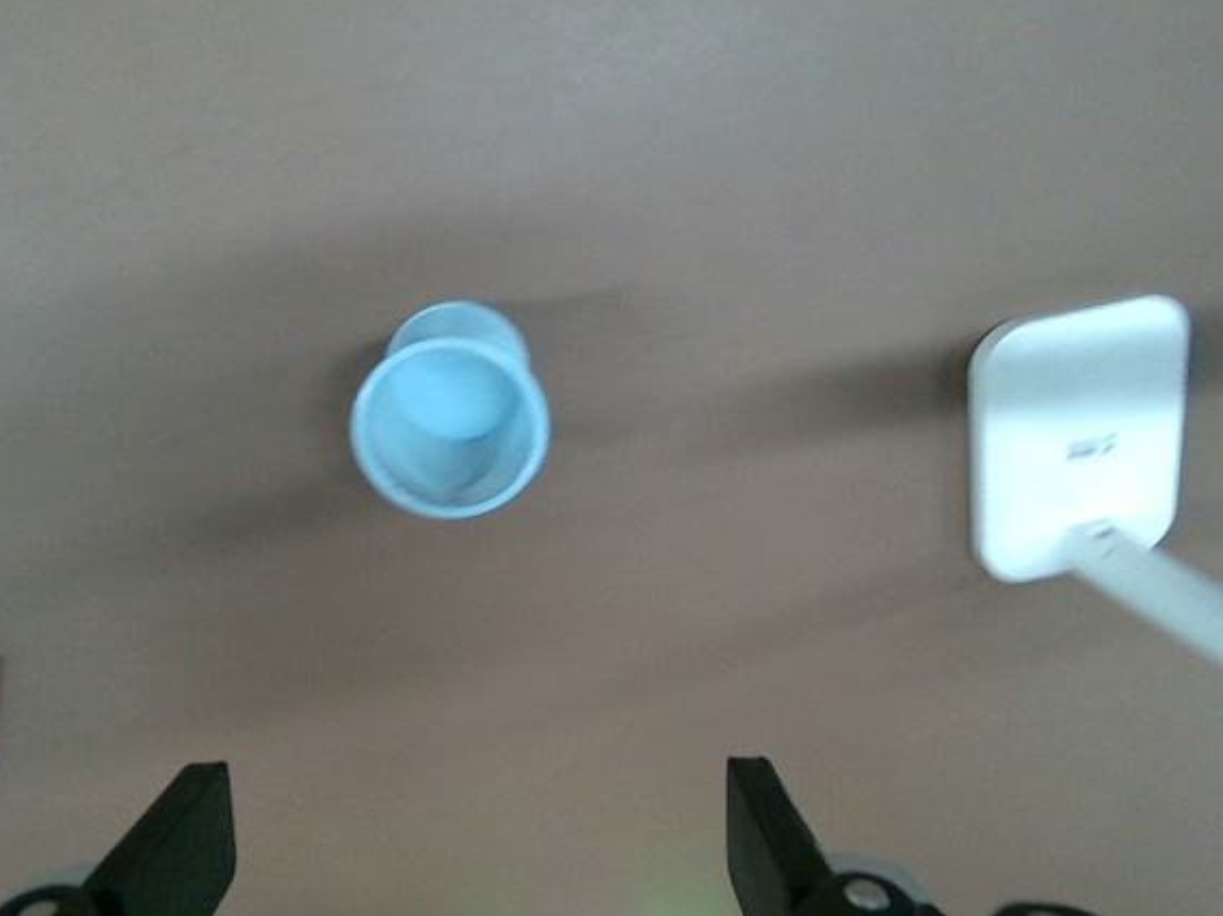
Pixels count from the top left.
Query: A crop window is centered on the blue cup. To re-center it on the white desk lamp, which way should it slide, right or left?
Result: right
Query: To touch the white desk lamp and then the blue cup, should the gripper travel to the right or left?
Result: left
